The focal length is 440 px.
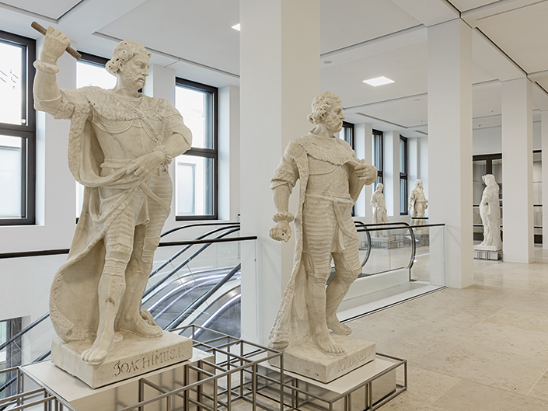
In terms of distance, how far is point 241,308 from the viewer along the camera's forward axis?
406 centimetres

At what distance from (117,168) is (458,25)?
6.22 metres

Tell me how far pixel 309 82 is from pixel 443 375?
2722 mm

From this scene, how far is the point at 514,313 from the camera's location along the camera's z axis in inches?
201

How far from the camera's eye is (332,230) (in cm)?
284

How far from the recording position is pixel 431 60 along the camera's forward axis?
23.3 feet

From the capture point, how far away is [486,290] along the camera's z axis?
6471 mm

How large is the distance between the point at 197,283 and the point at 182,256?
0.30 metres

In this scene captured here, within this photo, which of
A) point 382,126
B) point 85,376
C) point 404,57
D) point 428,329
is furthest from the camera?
point 382,126

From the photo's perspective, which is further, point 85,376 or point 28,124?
point 28,124

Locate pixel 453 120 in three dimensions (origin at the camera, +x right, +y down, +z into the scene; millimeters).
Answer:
(2789, -1328, 6794)

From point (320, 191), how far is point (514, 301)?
4294 mm

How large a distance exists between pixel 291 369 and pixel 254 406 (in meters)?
0.40

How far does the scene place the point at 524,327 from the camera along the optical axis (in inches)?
178

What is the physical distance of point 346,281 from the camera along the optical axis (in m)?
3.03

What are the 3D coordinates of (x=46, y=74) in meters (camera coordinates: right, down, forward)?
(-1.09, -0.63, 2.09)

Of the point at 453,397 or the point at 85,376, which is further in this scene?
the point at 453,397

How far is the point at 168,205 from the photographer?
8.43 ft

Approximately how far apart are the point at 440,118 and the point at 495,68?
3.23 metres

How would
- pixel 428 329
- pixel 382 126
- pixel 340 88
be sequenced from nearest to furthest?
pixel 428 329 → pixel 340 88 → pixel 382 126

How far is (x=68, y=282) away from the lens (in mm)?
2444

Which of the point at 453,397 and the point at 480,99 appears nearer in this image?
the point at 453,397

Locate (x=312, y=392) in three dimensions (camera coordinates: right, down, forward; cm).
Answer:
(23, 112, 262)
